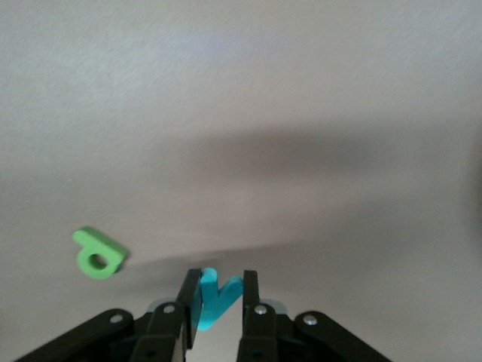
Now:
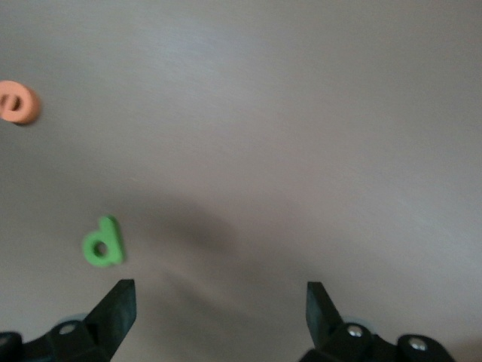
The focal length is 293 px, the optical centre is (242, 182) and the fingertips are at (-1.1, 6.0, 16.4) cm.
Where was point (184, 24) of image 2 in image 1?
out of view
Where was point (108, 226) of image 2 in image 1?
[85, 237]
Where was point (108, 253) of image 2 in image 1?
[107, 260]
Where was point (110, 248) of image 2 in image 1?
[106, 256]
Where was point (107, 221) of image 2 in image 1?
[81, 233]
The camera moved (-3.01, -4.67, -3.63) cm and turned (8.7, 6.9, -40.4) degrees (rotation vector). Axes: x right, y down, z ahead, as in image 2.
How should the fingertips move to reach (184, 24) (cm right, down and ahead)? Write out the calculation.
Same point in image 1: out of view, so can't triangulate
Estimated depth ≈ 19.2 cm
Right of the camera = (x - centre x) * depth / focal length = (184 - 242) * 19.2 / 293 = -3.8 cm
Down from the camera = (y - centre y) * depth / focal length = (24 - 182) * 19.2 / 293 = -10.4 cm
Offset = (right, down, depth) - fingertips = (-3.8, -10.4, 19.2) - (-1.1, 6.0, 16.4) = (-2.7, -16.4, 2.8) cm
Would closing now pinch that exact spot? no
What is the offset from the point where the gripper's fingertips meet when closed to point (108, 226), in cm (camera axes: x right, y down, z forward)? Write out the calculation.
Same point in image 1: (85, 237)
Lens distortion: small
With the camera's turn undone = (85, 237) rotated by (-8.7, -6.9, 40.4) degrees = (23, 147)
Disparity in x = 23 - 108 = -85 px
Pixels from centre = 23 - 242 = -219 px
Depth = (focal length * move right - pixels from centre * move ahead) / disparity = (293 * (-3.01) - (-219) * (-3.63)) / (-85) = (-881.93 - 794.97) / (-85) = -1676.9 / (-85) = 19.7 cm
Right of the camera = (x - centre x) * depth / focal length = (108 - 242) * 19.7 / 293 = -9.0 cm
Down from the camera = (y - centre y) * depth / focal length = (226 - 182) * 19.7 / 293 = 3.0 cm
Offset = (right, down, depth) - fingertips = (-9.0, 3.0, 19.7) - (-1.1, 6.0, 16.4) = (-7.9, -3.0, 3.3) cm
Would closing now pinch that exact spot? no
